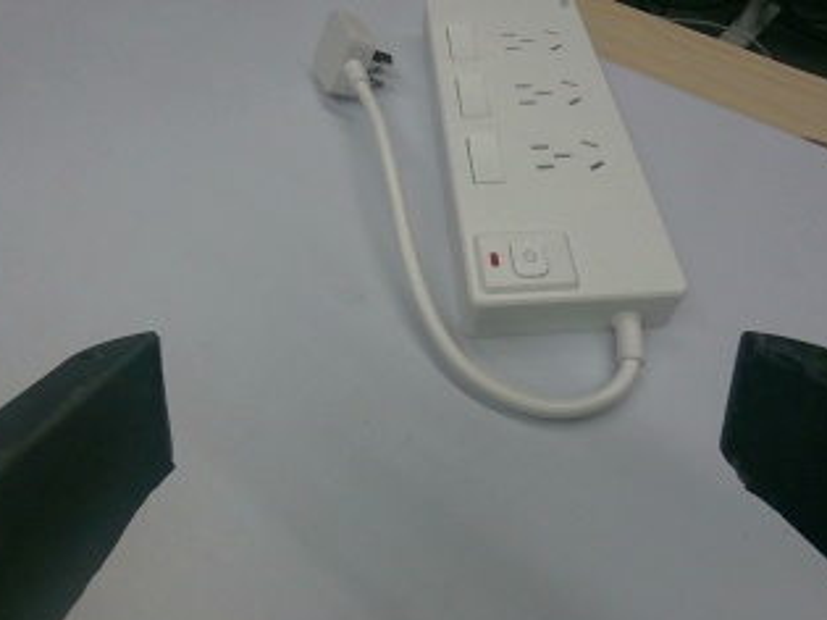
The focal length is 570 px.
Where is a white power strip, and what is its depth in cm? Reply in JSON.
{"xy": [563, 243], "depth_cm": 22.9}
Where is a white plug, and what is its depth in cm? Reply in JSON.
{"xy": [347, 45], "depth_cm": 29.1}
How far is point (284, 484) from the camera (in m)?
0.21
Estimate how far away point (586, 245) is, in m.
0.23
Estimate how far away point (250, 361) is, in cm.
23.3
